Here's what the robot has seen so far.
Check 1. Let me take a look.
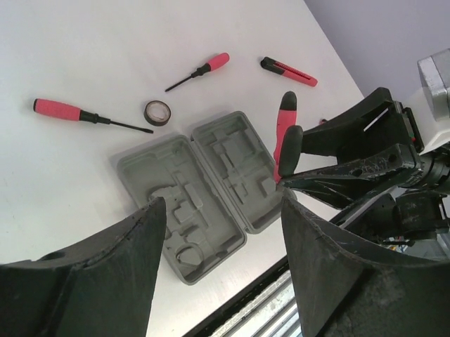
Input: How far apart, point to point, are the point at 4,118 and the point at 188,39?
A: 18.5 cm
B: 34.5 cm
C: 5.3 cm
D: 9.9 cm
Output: B
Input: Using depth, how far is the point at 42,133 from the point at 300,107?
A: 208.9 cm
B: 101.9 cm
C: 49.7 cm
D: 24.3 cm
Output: C
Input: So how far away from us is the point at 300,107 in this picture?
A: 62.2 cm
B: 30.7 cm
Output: A
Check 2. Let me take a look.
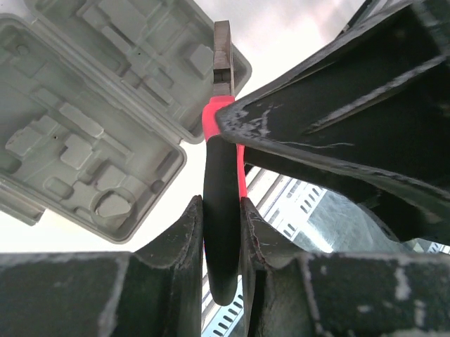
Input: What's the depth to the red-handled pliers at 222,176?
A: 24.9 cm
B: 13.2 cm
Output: B
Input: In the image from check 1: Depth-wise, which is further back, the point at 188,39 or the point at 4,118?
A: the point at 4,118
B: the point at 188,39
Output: B
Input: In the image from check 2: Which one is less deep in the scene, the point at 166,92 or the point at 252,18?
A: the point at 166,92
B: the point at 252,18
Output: A
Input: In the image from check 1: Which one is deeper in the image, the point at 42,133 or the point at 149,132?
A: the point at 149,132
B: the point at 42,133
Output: A
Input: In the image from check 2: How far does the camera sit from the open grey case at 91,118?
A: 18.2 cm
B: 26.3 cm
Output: B
